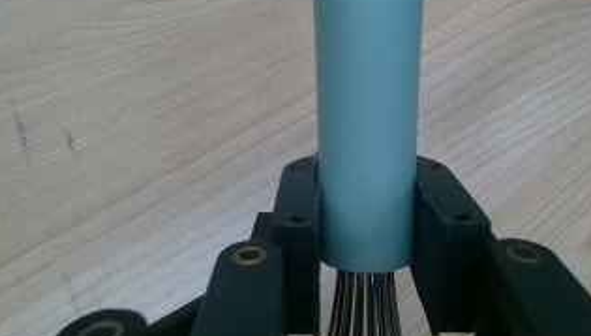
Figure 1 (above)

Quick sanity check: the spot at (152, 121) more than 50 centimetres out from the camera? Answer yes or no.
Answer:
no
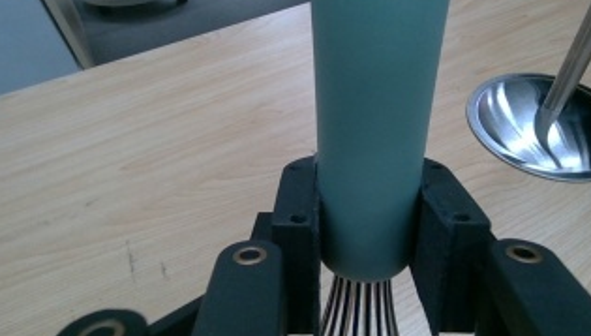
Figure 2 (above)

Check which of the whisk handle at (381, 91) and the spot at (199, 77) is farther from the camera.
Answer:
the spot at (199, 77)
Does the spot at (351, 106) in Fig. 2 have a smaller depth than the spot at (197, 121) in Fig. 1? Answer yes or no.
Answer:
yes
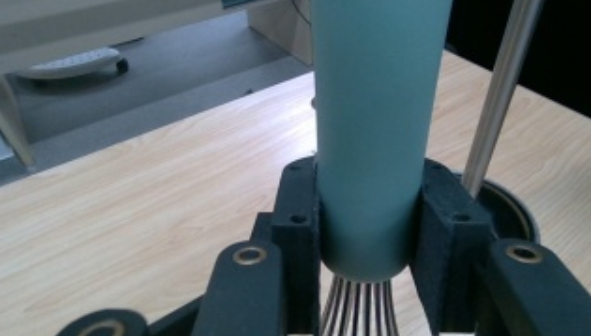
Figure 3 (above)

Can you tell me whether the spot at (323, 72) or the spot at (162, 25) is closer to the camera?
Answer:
the spot at (323, 72)
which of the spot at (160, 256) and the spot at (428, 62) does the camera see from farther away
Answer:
the spot at (160, 256)
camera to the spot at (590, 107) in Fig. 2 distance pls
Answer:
36.7 centimetres
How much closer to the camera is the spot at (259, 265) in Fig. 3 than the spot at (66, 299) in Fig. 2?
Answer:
22.5 centimetres
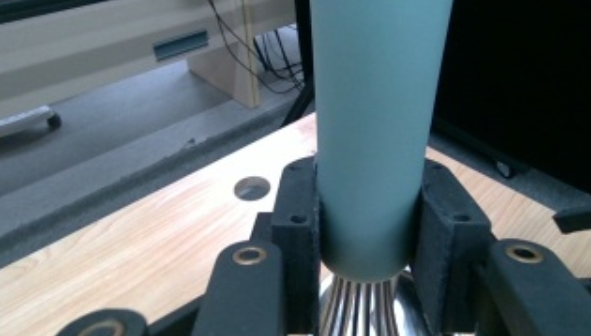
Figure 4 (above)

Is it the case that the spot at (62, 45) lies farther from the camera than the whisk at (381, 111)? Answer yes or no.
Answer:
yes
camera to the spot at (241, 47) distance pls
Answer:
164.2 centimetres
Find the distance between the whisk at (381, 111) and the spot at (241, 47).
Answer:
165.4 centimetres
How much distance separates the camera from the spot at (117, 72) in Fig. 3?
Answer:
182.4 centimetres
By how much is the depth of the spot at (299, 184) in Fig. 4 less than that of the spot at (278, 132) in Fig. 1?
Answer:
11.1 centimetres
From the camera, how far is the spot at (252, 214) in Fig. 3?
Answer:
41.7 centimetres
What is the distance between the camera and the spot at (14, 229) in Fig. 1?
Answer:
19.5 centimetres
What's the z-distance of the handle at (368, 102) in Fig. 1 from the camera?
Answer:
8.1 centimetres
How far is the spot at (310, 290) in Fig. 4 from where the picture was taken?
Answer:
7.9 centimetres
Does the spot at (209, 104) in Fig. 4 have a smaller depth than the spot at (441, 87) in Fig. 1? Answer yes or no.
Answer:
no
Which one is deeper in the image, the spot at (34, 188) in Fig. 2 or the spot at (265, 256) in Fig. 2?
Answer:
the spot at (34, 188) in Fig. 2
